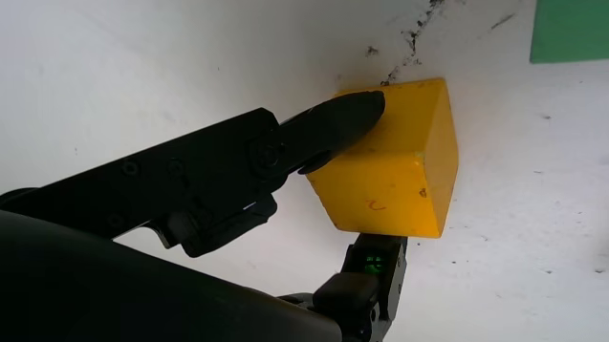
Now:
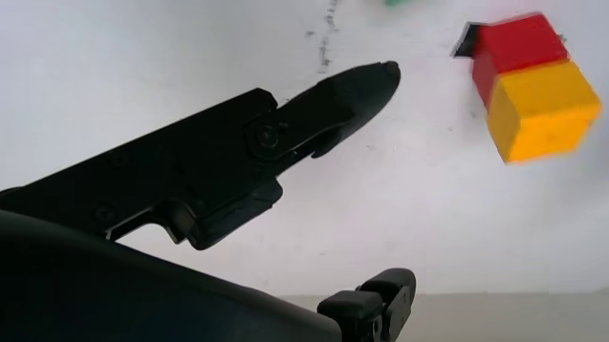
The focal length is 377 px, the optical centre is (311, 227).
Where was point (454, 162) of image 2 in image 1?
[532, 307]
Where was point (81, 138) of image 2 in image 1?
[37, 84]
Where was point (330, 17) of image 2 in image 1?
[409, 39]
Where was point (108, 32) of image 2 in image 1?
out of view
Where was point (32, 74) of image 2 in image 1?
out of view
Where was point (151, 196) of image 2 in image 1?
on the gripper
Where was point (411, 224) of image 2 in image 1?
[440, 335]
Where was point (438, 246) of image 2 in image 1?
out of view
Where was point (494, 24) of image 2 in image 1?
out of view
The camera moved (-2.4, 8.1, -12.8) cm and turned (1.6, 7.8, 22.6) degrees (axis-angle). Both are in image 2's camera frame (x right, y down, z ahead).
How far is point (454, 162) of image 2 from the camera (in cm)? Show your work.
Match in image 1: (532, 307)
Lens distortion: small
Without the rotation = (532, 307) rotated by (-1.6, -7.8, -22.6) degrees = (484, 236)
Parallax in y = 236 - 162 = 74 px
Pixels from centre = 236 - 227 = 9 px
Depth = (focal length * move down - pixels from centre * move ahead) / parallax = (377 * 8.1 - 9 * (-12.8)) / 74 = (3053.7 - (-115.2)) / 74 = 3168.9 / 74 = 42.8 cm
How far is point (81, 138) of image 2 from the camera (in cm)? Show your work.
Match in image 1: (37, 84)
Lens distortion: small
Without the rotation = (37, 84) rotated by (-1.6, -7.8, -22.6) degrees = (-86, 219)
Parallax in x = -86 - 81 = -167 px
Pixels from centre = -86 - 311 = -397 px
Depth = (focal length * move right - pixels from centre * move ahead) / parallax = (377 * (-2.4) - (-397) * (-12.8)) / (-167) = (-904.8 - 5081.6) / (-167) = -5986.4 / (-167) = 35.8 cm
